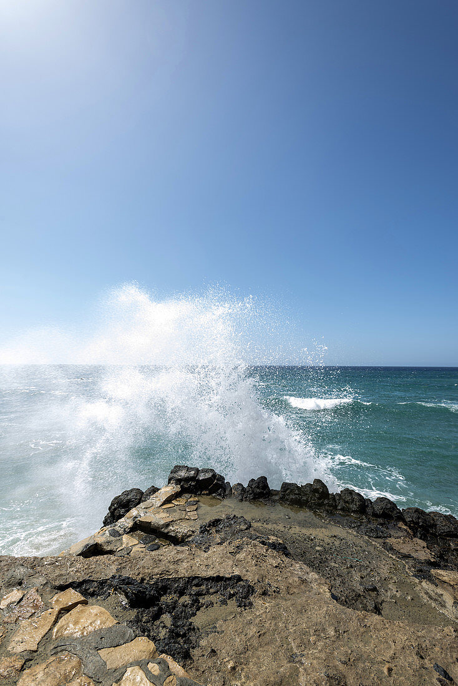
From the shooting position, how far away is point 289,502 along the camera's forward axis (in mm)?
7301

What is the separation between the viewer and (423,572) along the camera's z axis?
15.9 ft

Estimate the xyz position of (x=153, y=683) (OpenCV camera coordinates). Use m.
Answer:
(-0.70, 3.16, 2.46)

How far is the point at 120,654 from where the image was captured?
2.76 metres

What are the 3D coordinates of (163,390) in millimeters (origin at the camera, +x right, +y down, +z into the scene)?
(-4915, 3551, 19969)

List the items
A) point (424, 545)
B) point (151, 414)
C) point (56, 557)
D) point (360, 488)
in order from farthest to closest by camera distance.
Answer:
point (151, 414) → point (360, 488) → point (424, 545) → point (56, 557)

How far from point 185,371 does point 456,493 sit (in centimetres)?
1674

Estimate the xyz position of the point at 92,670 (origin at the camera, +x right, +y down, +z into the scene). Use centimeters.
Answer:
(-133, 319, 258)

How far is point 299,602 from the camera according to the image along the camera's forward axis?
3658 millimetres

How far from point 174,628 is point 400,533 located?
5502 millimetres

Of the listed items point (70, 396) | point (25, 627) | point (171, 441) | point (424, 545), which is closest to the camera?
point (25, 627)

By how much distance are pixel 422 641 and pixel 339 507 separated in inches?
157

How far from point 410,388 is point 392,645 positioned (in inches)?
1911

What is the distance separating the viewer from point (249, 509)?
6.82 metres

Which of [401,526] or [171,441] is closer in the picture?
[401,526]

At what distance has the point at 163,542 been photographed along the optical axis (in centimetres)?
529

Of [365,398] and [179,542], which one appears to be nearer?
[179,542]

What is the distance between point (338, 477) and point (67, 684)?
34.1ft

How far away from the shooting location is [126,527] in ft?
18.5

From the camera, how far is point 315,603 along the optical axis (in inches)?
143

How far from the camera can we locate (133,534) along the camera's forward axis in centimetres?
546

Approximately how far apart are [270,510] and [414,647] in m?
3.99

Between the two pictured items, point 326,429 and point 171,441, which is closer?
point 171,441
